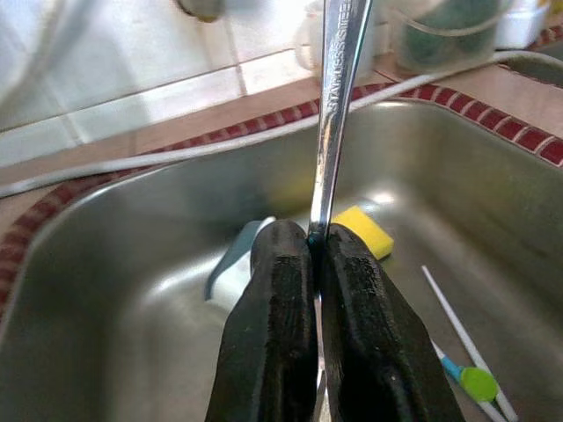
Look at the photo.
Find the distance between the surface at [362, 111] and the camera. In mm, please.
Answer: 365 mm.
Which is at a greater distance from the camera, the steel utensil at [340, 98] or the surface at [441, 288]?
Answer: The surface at [441, 288].
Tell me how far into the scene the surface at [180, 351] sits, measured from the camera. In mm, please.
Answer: 356 mm.
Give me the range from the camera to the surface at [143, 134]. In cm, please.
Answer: 37.8 cm.
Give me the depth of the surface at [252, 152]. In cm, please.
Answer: 35.5 cm.
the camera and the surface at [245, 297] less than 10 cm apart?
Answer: Yep.
